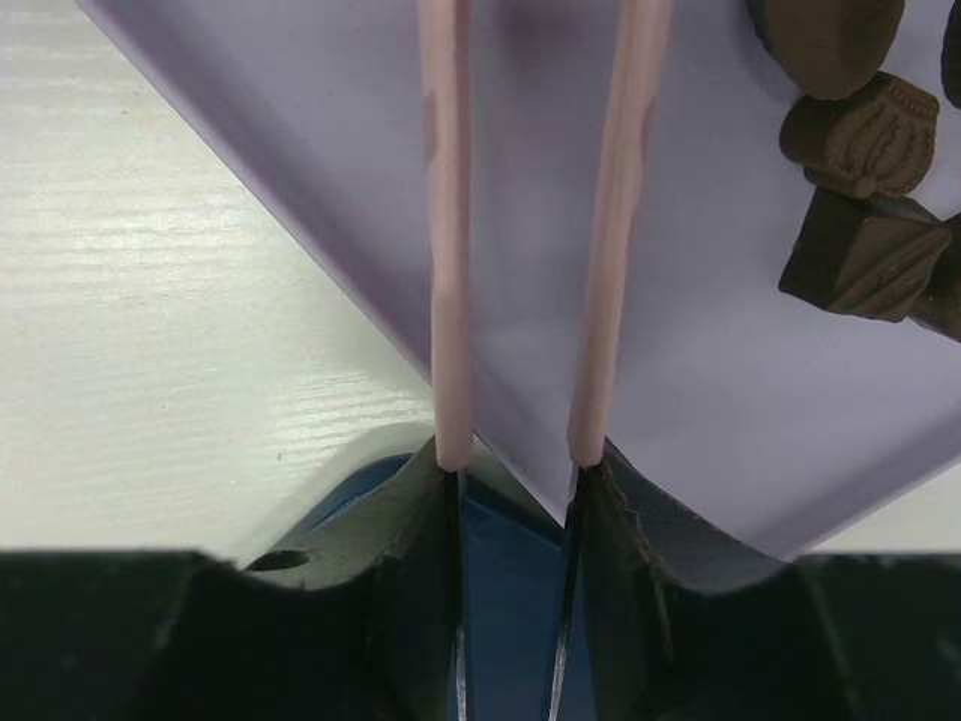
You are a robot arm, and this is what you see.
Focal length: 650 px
which one closer to camera, the lilac tray or the chocolate at (862, 138)?
Answer: the chocolate
Between the lilac tray at (796, 409) and the chocolate at (862, 138), how far is it?
Answer: approx. 7.6 centimetres
How far should the jaws open to grab the chocolate at (862, 138)?
Answer: approx. 2.9 centimetres
